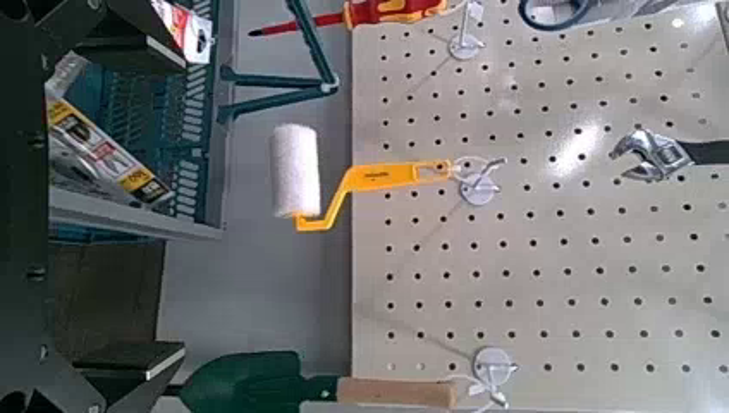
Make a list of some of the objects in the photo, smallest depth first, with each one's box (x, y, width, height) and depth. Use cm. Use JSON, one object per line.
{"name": "green garden trowel", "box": [167, 351, 289, 62], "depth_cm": 28.7}
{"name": "yellow product package", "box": [46, 93, 128, 113], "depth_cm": 30.0}
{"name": "yellow paint roller", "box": [270, 124, 184, 108], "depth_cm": 32.0}
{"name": "beige pegboard", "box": [352, 0, 377, 411], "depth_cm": 34.7}
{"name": "green metal frame", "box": [217, 0, 122, 124], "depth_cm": 36.1}
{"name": "white red package", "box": [151, 0, 64, 64], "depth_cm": 37.4}
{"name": "teal plastic basket", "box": [67, 0, 151, 224], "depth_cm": 38.0}

